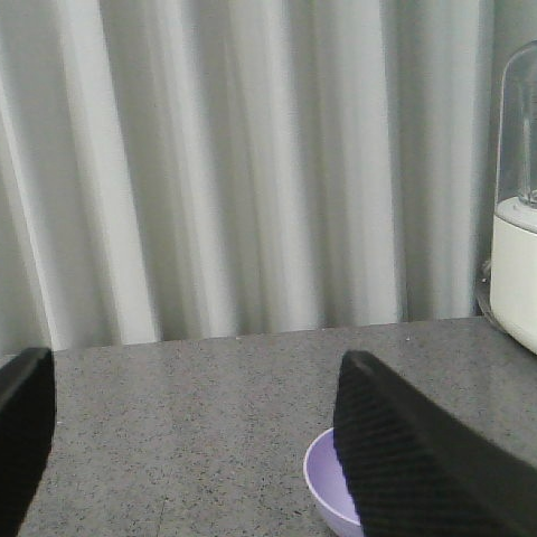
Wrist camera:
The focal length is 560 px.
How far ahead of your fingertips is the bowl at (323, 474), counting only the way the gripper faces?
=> ~280 mm
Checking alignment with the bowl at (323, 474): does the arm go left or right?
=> right
